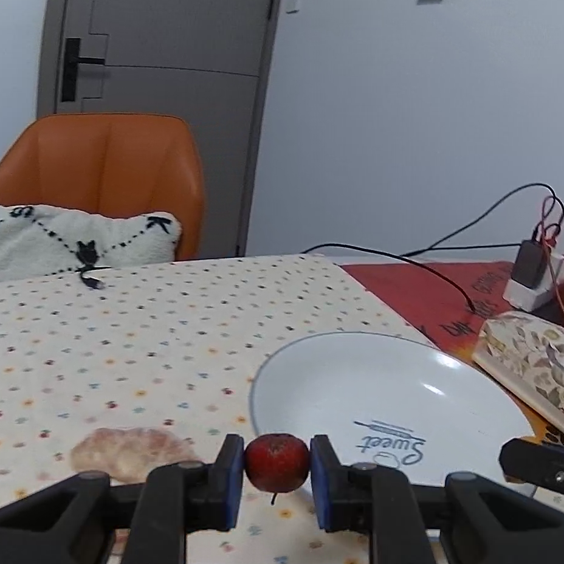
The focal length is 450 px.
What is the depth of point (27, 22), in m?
1.093
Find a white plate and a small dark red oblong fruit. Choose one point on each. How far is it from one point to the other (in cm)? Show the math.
White plate: at (397, 403), depth ≈ 35.4 cm
Small dark red oblong fruit: at (276, 460), depth ≈ 13.5 cm
Gap in the image plane ≈ 9.7 cm
Depth gap = 35.4 - 13.5 = 21.9 cm
Total distance = √(gap in the image plane² + depth gap²) = √(9.7² + 21.9²) = 24.0 cm
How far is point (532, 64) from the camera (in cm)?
70.8
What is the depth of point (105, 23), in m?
1.229
